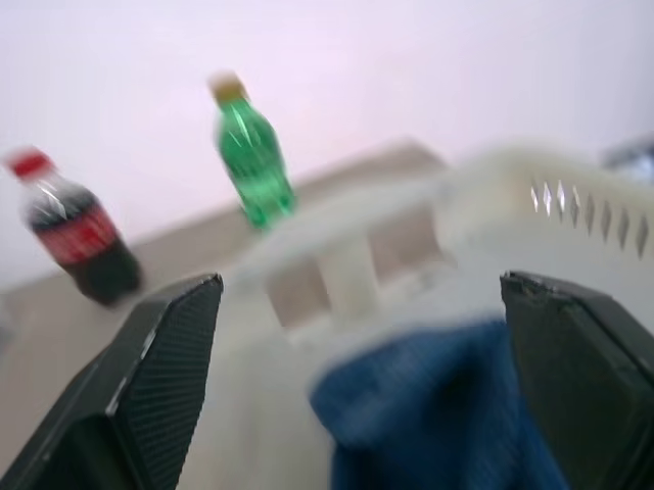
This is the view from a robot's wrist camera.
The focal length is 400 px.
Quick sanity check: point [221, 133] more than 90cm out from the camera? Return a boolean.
false
